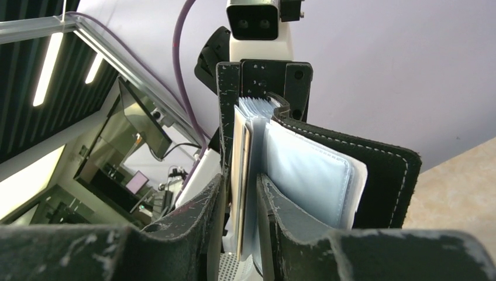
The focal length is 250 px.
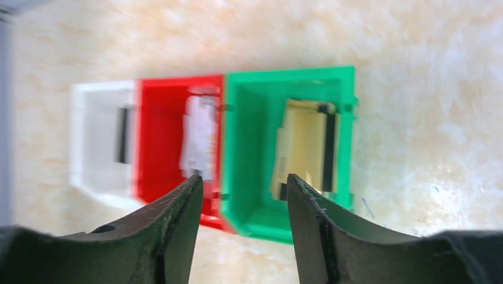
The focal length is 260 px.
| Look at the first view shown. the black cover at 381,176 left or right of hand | Right |
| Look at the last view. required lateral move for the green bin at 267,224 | Right |
